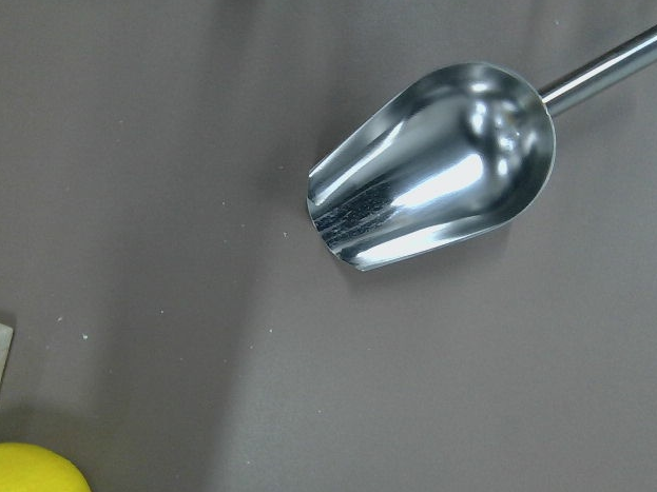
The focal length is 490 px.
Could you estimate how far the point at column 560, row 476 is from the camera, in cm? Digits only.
31.7

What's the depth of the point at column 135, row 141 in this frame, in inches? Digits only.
12.2

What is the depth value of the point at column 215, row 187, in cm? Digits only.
31.1

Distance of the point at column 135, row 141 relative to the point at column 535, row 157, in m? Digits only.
0.242

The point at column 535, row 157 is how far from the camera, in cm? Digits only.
27.5

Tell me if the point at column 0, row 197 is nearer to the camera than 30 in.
yes

